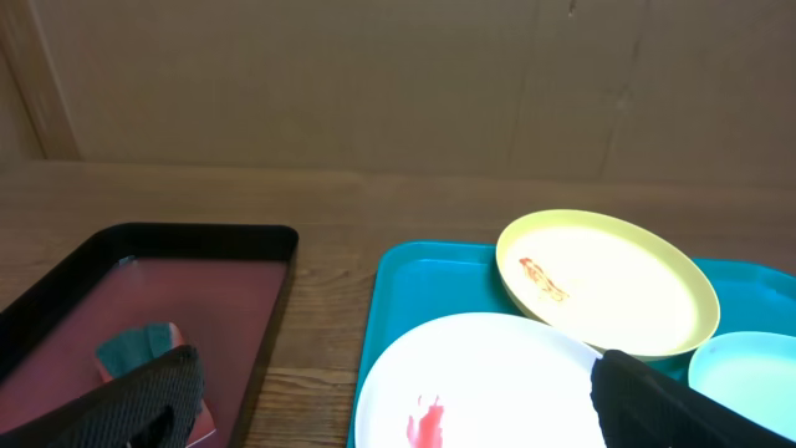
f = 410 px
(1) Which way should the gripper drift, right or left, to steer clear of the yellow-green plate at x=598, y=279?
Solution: left
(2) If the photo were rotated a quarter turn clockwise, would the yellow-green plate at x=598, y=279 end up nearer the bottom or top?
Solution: bottom
